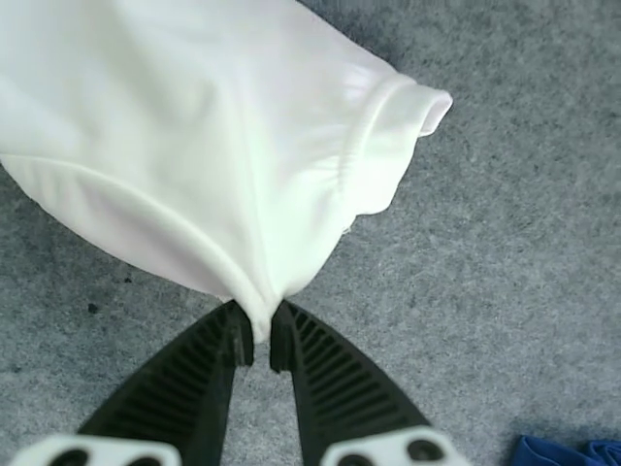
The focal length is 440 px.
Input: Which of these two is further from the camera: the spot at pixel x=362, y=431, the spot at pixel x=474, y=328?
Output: The spot at pixel x=474, y=328, it's more distant.
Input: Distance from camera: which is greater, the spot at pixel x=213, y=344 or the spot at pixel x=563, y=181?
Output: The spot at pixel x=563, y=181 is the more distant one.
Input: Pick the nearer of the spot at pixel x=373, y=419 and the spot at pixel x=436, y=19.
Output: Pretty sure it's the spot at pixel x=373, y=419.
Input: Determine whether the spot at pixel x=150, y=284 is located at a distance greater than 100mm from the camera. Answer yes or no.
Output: yes
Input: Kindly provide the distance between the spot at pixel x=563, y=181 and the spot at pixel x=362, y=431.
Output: The distance is about 240mm.
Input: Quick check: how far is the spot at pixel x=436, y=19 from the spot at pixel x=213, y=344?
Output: roughly 219mm
